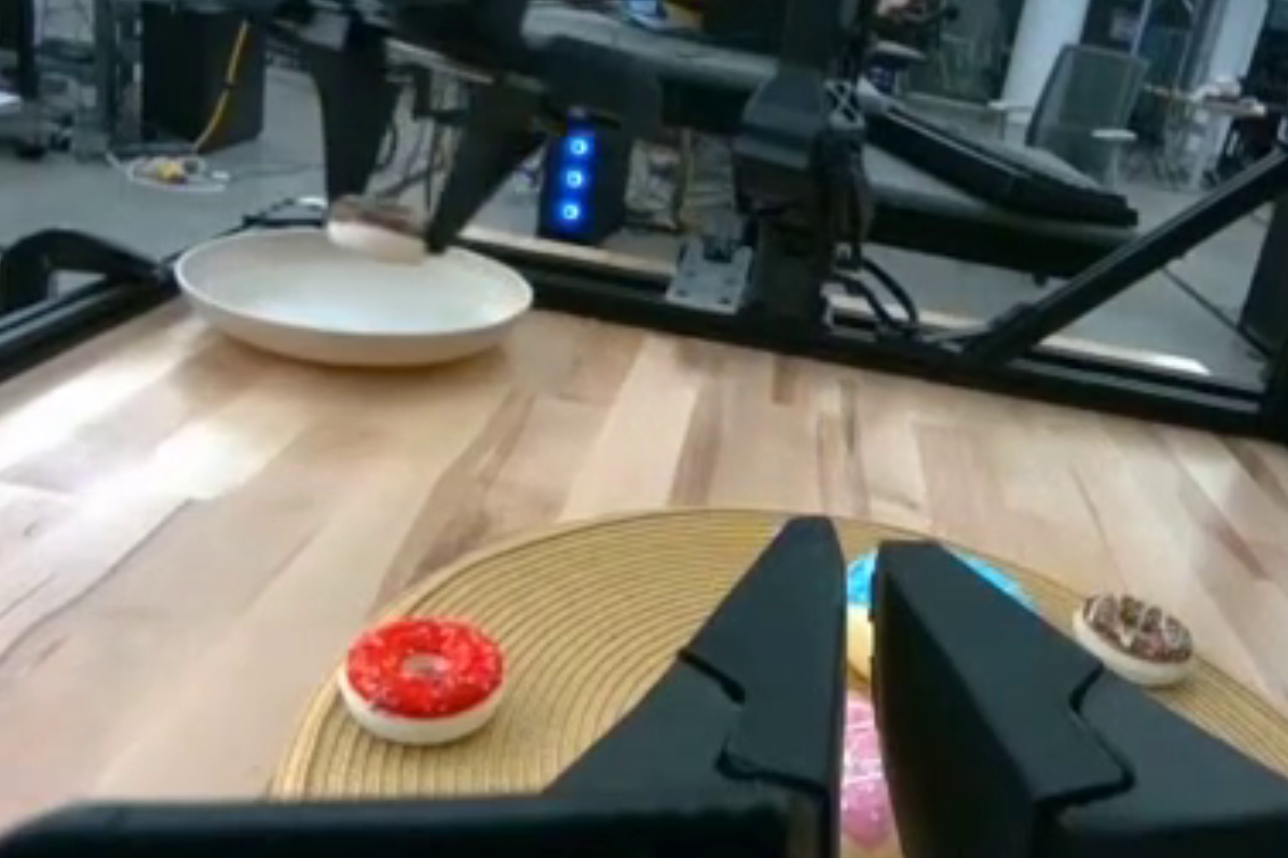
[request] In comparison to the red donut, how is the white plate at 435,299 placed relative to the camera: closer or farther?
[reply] farther
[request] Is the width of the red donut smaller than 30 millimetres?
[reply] No.
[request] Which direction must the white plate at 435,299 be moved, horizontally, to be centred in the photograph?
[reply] right
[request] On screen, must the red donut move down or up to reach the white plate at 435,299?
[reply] up
